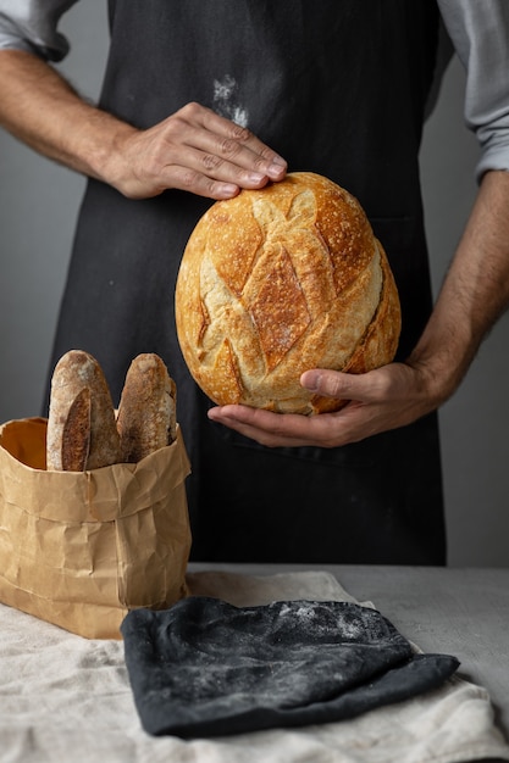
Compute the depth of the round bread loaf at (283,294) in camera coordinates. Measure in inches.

From the viewpoint of this photo, the round bread loaf at (283,294) is 51.7 in away.

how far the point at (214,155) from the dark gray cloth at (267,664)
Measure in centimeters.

The distance from the point at (214,155) to the dark gray cloth at (267,664) is 46.4 cm.

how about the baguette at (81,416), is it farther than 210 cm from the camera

No

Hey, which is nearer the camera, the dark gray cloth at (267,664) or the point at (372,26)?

Comparing the dark gray cloth at (267,664) with the point at (372,26), the nearer to the camera is the dark gray cloth at (267,664).

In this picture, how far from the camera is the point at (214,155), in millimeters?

The camera sees the point at (214,155) at a depth of 1404 mm.

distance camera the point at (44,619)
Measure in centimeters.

The camera is separated from the point at (44,619) by 130.4 cm.

